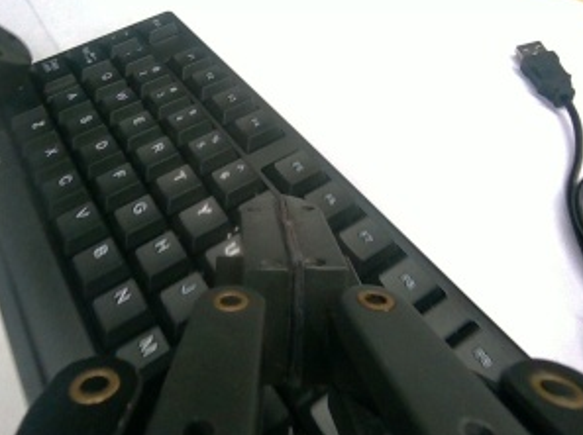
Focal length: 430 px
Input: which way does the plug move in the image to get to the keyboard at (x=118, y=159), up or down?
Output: down
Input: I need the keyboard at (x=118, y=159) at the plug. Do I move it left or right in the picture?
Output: right
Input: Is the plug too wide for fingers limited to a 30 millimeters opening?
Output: no
